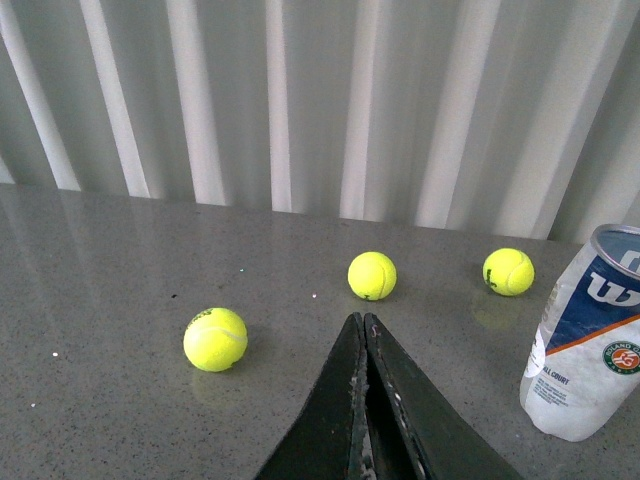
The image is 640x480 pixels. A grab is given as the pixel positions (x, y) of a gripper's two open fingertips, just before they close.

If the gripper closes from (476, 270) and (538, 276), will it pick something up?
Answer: Yes

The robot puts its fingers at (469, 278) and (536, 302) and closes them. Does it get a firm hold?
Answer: No

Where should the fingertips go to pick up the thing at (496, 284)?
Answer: [[476, 264], [540, 284]]

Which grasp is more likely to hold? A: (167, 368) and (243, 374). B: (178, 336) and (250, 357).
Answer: B

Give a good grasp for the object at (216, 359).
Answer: [[182, 339], [251, 345]]

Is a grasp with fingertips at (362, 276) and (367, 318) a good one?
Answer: No

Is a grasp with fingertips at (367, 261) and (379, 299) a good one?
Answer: Yes

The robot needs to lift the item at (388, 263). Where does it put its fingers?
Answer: [[342, 284], [399, 272]]

